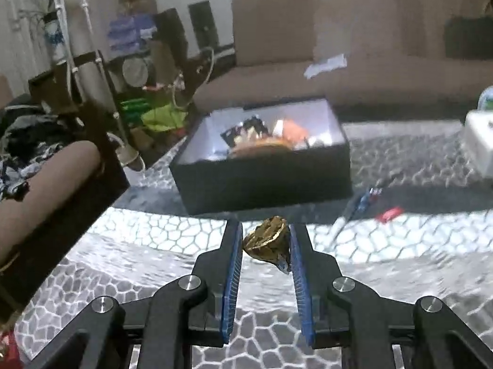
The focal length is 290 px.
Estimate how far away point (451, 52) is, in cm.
133.8
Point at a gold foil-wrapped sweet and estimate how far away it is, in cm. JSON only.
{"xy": [267, 243], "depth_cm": 11.1}
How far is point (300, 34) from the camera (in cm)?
167.1
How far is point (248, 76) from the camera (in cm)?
162.0
